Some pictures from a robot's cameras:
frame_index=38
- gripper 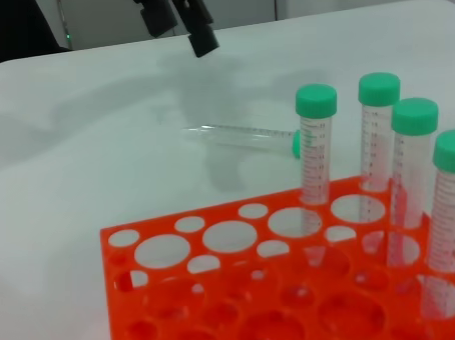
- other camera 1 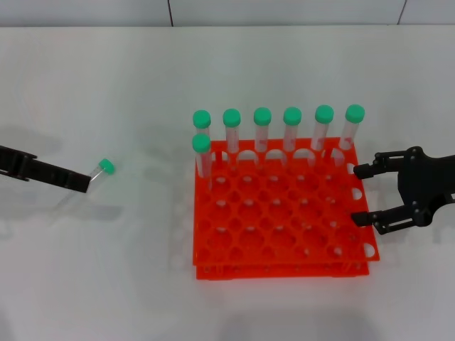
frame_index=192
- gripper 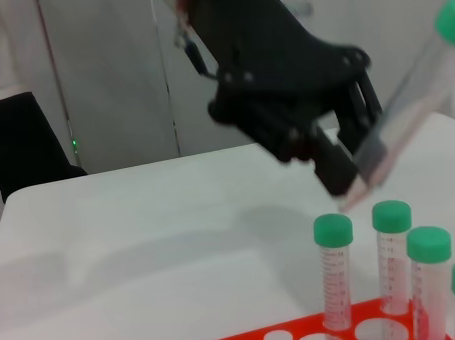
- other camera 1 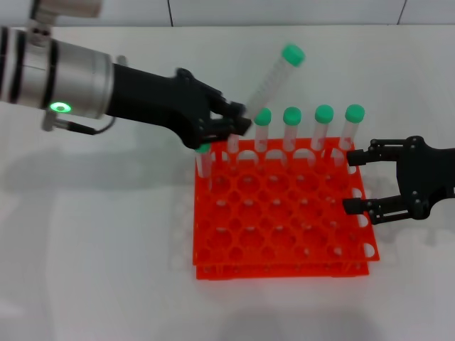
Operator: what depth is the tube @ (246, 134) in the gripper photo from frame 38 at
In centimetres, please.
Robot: 56.1 centimetres
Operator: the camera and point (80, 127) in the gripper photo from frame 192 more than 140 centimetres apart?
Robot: yes
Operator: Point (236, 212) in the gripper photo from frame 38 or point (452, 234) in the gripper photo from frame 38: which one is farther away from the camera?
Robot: point (236, 212) in the gripper photo from frame 38
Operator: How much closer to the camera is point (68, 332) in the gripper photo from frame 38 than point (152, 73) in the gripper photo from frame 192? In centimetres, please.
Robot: 173.0 centimetres
